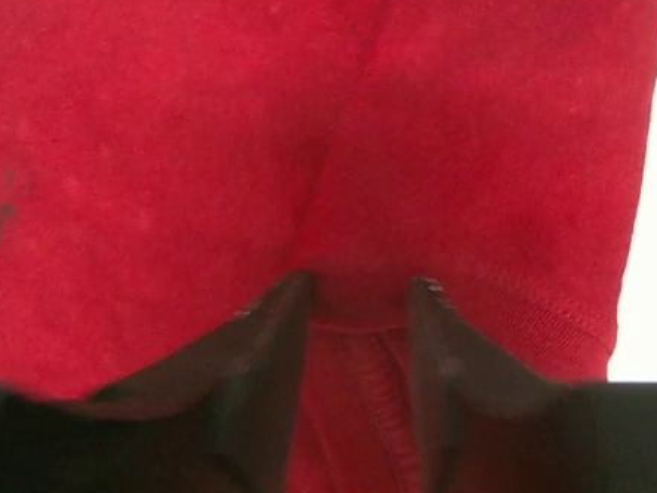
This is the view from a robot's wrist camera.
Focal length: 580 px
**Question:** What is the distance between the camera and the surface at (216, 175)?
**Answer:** 15 centimetres

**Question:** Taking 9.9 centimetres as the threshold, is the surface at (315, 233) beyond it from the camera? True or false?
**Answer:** true

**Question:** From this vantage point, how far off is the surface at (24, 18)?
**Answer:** 14 centimetres

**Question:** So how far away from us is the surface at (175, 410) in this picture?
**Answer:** 6 centimetres

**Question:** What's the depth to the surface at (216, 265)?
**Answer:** 16 centimetres

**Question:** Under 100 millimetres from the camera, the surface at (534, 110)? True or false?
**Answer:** false

